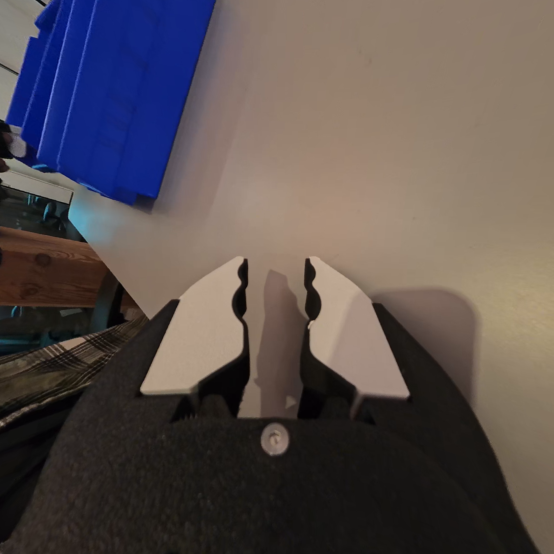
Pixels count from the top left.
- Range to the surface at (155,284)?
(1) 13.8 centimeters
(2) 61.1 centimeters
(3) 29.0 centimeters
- 3
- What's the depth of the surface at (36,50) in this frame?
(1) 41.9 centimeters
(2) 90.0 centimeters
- 1
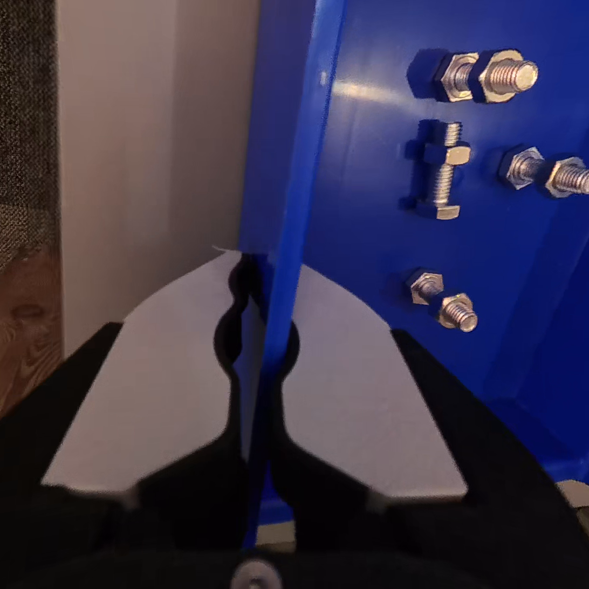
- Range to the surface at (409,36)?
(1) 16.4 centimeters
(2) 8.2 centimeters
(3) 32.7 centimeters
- 1
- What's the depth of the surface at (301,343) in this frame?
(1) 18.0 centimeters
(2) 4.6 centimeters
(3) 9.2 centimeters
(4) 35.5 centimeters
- 3
